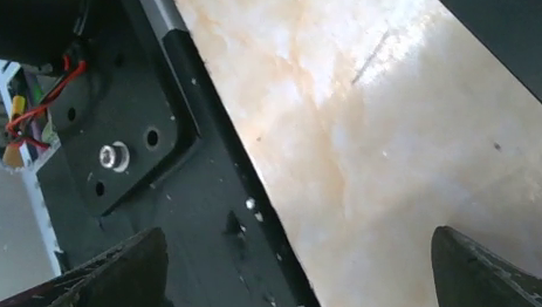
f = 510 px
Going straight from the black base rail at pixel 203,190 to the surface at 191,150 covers 1.7 cm.
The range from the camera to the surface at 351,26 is 16.8 cm.
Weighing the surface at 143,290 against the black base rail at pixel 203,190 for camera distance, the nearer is the surface at 143,290.
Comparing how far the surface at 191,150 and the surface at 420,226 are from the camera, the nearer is the surface at 420,226.
